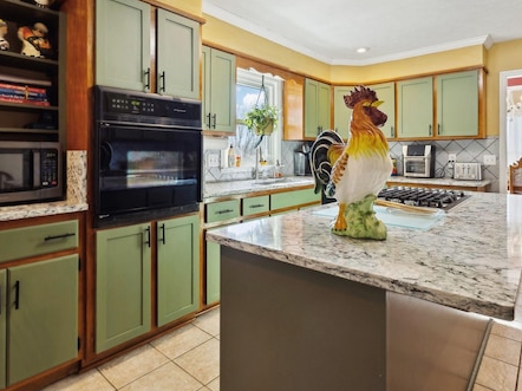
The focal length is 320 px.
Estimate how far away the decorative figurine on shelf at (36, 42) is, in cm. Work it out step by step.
Endpoints: (36, 22), (36, 57)
Actual size ≈ 22.0 cm
Size in pixels = 57 - 22 = 35 px
Distance from the camera = focal length × actual size / size in pixels = 320 × 22.0 / 35 = 201.1 cm
